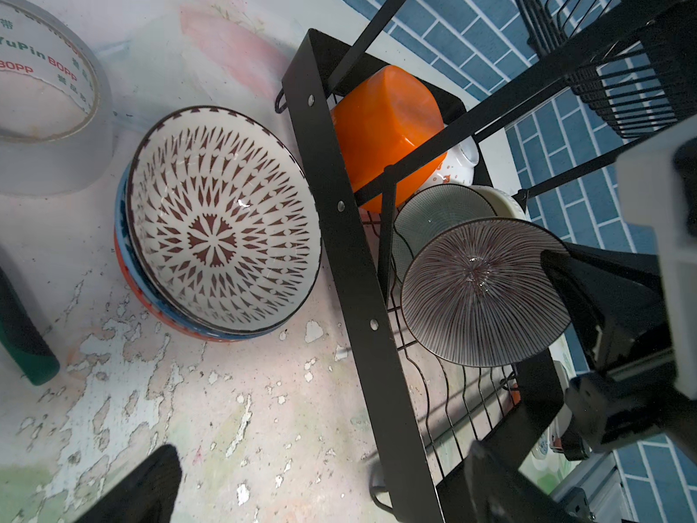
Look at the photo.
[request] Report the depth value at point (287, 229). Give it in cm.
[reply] Approximately 20.9 cm.
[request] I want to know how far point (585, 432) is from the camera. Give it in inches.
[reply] 6.2 in from the camera.
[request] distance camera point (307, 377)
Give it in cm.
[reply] The depth is 24.7 cm.
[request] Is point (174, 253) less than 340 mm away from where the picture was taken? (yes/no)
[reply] Yes.
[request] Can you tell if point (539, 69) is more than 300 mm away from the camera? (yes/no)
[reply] No.
